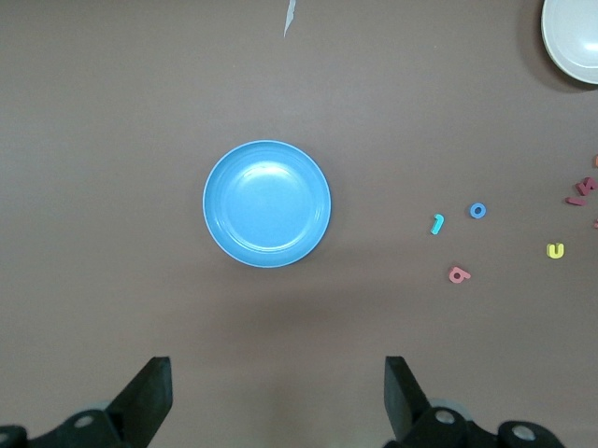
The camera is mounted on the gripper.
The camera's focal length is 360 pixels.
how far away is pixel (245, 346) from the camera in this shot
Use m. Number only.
0.620
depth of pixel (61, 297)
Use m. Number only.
0.608
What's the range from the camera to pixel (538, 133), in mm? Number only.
565
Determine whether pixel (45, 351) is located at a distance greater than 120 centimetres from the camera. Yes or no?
no
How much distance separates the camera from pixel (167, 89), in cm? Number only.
55.6
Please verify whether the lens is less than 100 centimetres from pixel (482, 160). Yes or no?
yes
